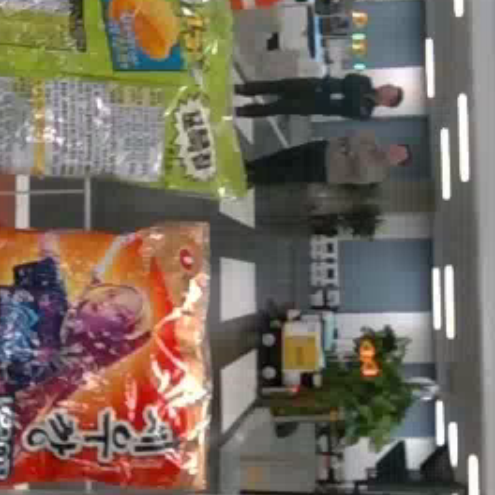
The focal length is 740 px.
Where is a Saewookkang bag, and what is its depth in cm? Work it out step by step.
Pixel: (59, 340)
Edge pixels: (18, 482), (25, 231)
Span in pixels = sqrt((25 - 18)^2 + (482 - 231)^2) = 251 px
True span ≈ 13.8 cm
Depth = focal length * true span / span in pixels = 740 * 13.8 / 251 = 40.7 cm
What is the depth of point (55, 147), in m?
0.427
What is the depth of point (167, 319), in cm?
44.7
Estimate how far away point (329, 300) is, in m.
7.201
